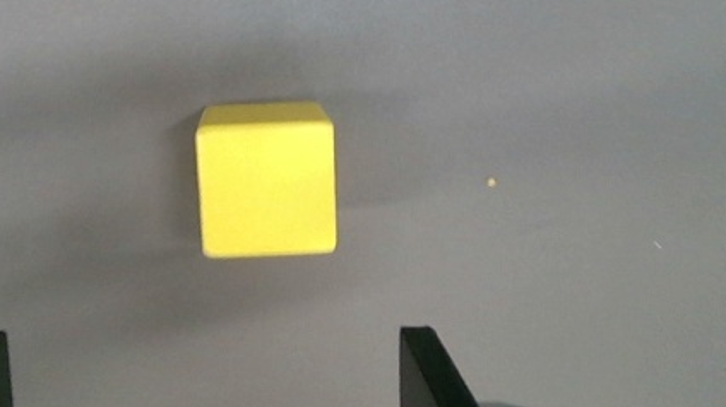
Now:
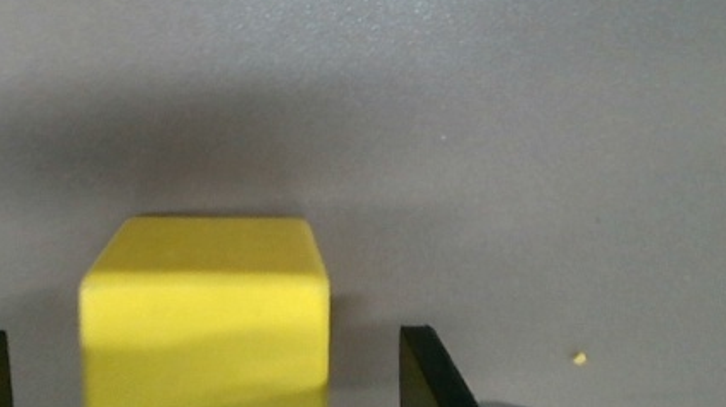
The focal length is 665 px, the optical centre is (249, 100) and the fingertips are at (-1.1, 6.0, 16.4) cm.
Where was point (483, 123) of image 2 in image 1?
[428, 37]
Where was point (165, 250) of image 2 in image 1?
[239, 115]
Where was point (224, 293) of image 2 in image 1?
[274, 132]
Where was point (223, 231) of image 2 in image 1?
[267, 108]
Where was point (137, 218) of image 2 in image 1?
[213, 105]
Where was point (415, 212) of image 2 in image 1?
[385, 94]
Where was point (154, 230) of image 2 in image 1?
[227, 108]
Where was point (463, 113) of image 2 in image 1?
[414, 31]
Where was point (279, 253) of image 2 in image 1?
[305, 114]
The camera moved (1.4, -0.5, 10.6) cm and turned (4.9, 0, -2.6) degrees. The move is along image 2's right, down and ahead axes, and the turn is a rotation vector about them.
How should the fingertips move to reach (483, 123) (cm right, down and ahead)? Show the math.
In image 1: (428, 37)
Lens distortion: small
With the camera's turn undone = (428, 37) rotated by (-4.9, 0, 2.6) degrees = (429, 102)
Disparity in x = 429 - 483 = -54 px
Pixels from centre = 429 - 249 = 180 px
Depth = (focal length * move right - pixels from centre * move ahead) / disparity = (665 * 1.4 - 180 * 10.6) / (-54) = (931 - 1908) / (-54) = -977 / (-54) = 18.1 cm
Right of the camera = (x - centre x) * depth / focal length = (483 - 249) * 18.1 / 665 = 6.4 cm
Down from the camera = (y - centre y) * depth / focal length = (123 - 100) * 18.1 / 665 = 0.6 cm
Offset = (right, down, depth) - fingertips = (6.4, 0.6, 18.1) - (-1.1, 6.0, 16.4) = (7.5, -5.4, 1.7) cm
Between the fingers? no
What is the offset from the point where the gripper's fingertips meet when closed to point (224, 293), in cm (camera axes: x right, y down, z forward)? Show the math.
In image 1: (274, 132)
Lens distortion: small
With the camera's turn undone = (274, 132) rotated by (-4.9, 0, 2.6) degrees = (271, 190)
Disparity in y = 190 - 293 = -103 px
Pixels from centre = 190 - 100 = 90 px
Depth = (focal length * move down - pixels from centre * move ahead) / disparity = (665 * (-0.5) - 90 * 10.6) / (-103) = (-332.5 - 954) / (-103) = -1286.5 / (-103) = 12.5 cm
Right of the camera = (x - centre x) * depth / focal length = (224 - 249) * 12.5 / 665 = -0.5 cm
Down from the camera = (y - centre y) * depth / focal length = (293 - 100) * 12.5 / 665 = 3.6 cm
Offset = (right, down, depth) - fingertips = (-0.5, 3.6, 12.5) - (-1.1, 6.0, 16.4) = (0.6, -2.4, -3.9) cm
Between the fingers? no
